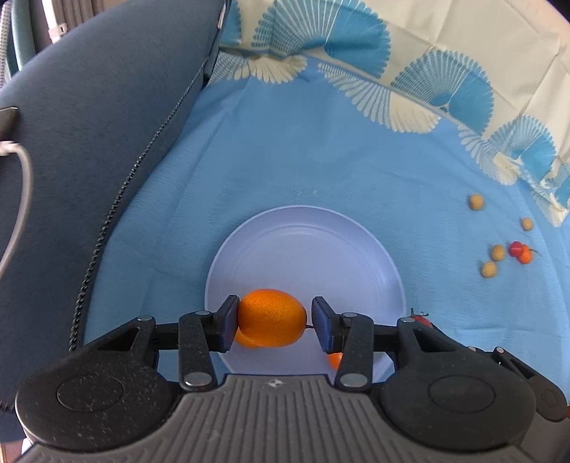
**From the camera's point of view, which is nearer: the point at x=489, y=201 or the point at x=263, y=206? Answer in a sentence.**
That would be the point at x=263, y=206.

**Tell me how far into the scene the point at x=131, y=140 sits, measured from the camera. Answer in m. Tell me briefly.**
Somewhere near 0.225 meters.

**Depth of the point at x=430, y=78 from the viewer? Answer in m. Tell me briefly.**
0.390 meters or so.

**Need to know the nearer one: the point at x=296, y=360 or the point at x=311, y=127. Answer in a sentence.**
The point at x=296, y=360 is nearer.

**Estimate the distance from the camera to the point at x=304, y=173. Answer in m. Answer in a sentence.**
The point at x=304, y=173 sits about 0.316 meters away.

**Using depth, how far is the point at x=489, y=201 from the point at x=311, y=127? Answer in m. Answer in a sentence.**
It comes to 0.359 meters.

